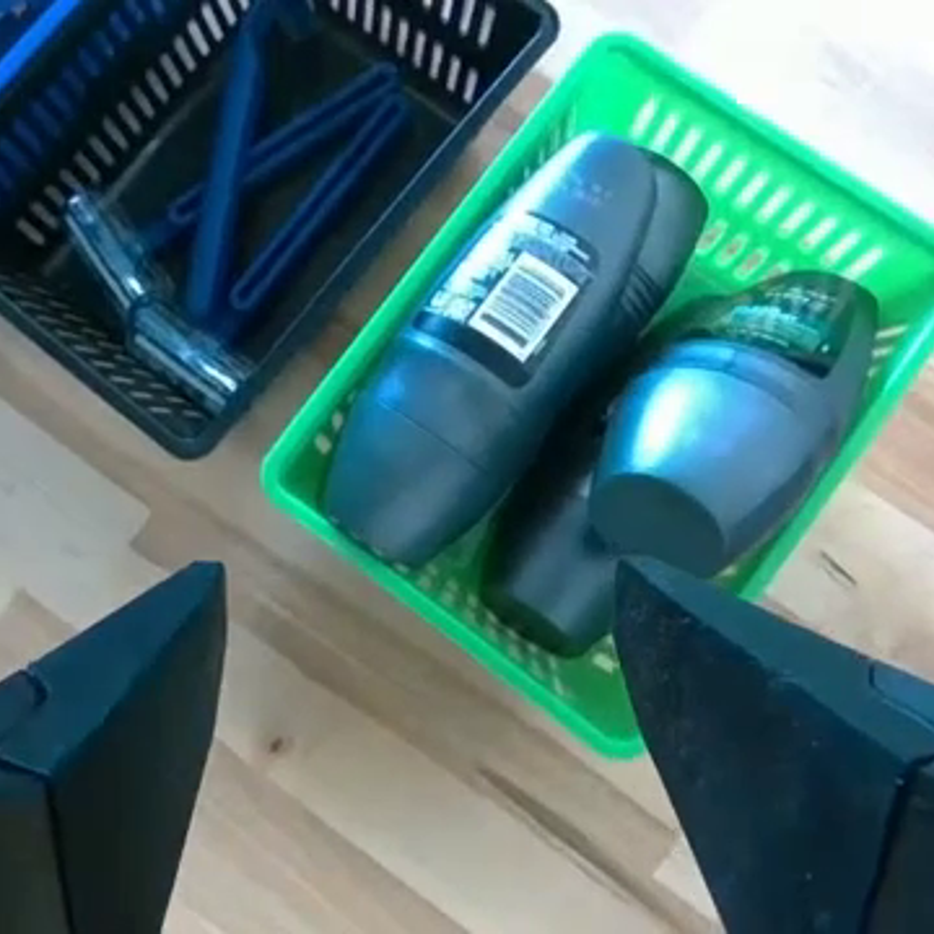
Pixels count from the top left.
Relative to my fingers, the green basket at (797,219) is on my right.
The black basket at (84,131) is located 220mm from the end effector's fingertips.
The approach-axis offset between the TCP and the green basket at (797,219) is 142mm.
